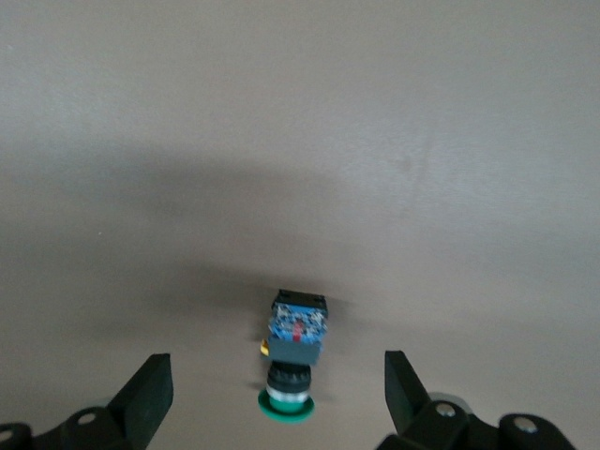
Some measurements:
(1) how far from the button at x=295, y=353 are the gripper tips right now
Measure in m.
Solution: 0.065 m
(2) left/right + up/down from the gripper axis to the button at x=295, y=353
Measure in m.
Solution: 0.007 m to the right, then 0.027 m down
